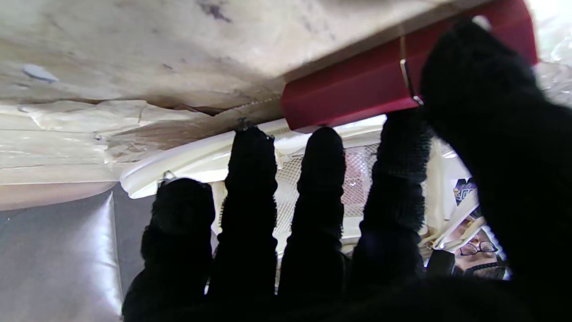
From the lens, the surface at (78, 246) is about 39.3 cm away.
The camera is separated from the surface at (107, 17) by 6.5 cm.
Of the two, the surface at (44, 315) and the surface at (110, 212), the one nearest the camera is the surface at (44, 315).
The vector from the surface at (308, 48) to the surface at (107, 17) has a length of 5.8 cm.
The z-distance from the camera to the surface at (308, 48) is 9.1 cm.
